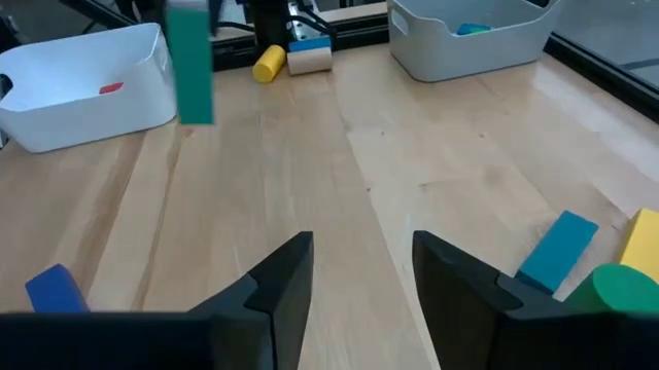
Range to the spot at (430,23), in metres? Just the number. 0.370
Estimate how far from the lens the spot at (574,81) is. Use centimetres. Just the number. 39.8
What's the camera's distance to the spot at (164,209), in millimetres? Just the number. 313
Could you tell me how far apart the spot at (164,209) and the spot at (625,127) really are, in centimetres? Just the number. 45.7
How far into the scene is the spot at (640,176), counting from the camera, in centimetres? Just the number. 28.5
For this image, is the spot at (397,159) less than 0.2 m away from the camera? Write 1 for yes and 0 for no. 0
